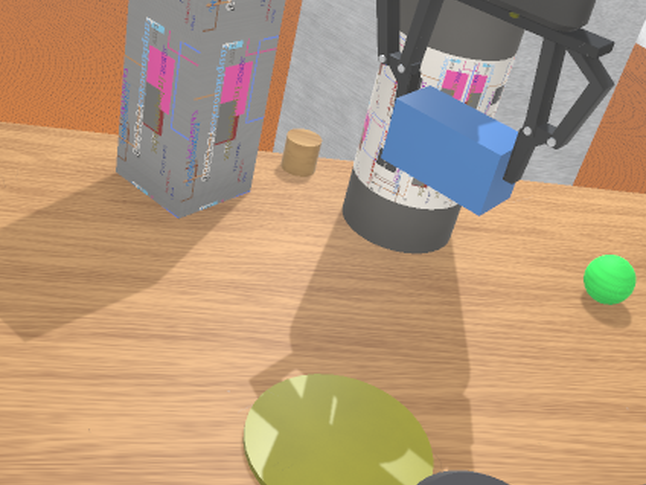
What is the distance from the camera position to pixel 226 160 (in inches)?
23.99

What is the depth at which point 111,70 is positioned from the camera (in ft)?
8.98

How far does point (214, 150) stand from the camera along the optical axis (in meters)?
0.59

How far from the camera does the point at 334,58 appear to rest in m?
1.86

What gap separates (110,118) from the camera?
2.48 metres

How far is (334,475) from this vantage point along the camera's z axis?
0.44 m

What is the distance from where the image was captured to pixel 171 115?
1.871ft

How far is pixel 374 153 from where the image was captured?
1.975ft

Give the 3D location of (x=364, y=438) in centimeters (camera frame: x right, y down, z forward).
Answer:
(2.3, 10.8, 46.1)

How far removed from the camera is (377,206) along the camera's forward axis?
61.5 centimetres
